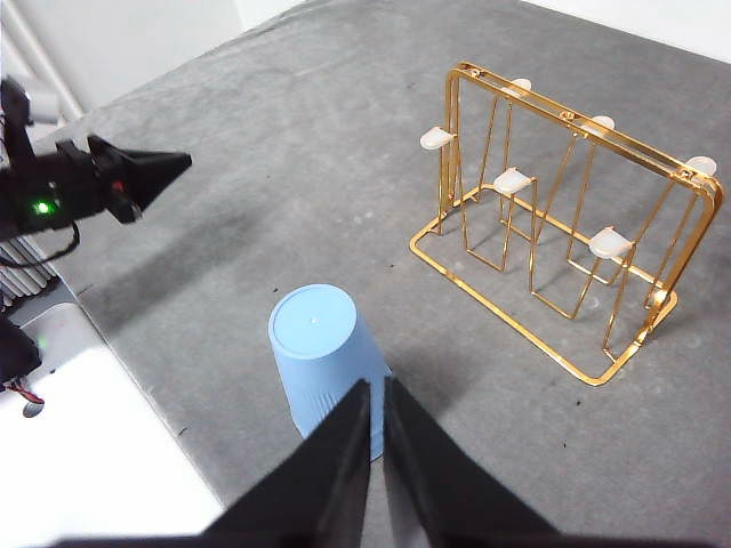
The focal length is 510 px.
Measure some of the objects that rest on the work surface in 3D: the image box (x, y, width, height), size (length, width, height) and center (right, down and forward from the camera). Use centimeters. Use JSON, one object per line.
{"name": "gold wire cup rack", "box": [410, 62, 313, 324], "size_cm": [37.0, 25.8, 17.2], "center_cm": [16.1, -13.1, 49.2]}

